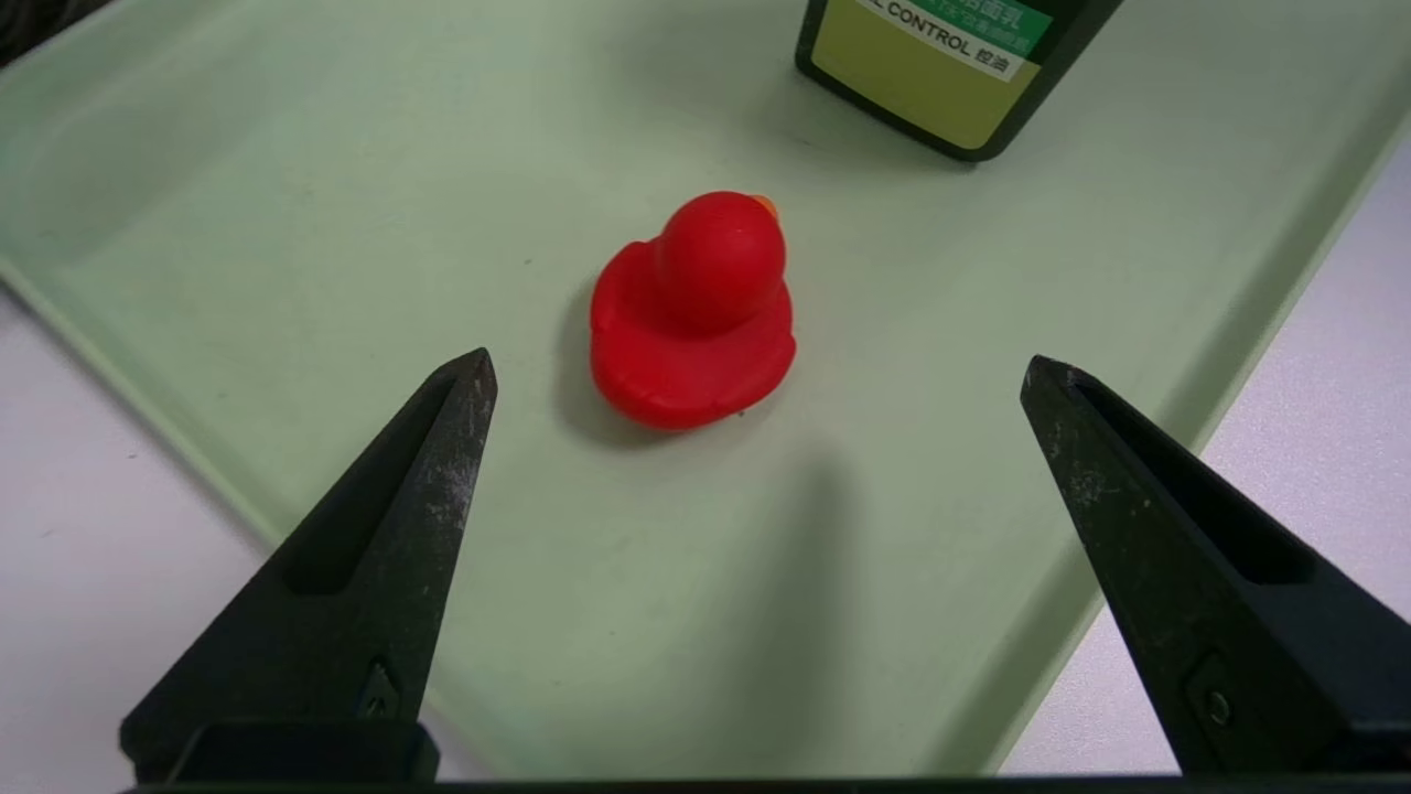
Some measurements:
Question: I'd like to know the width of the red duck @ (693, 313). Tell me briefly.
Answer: About 1.7 in.

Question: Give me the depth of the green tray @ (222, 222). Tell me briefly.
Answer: Estimated at 6.7 in.

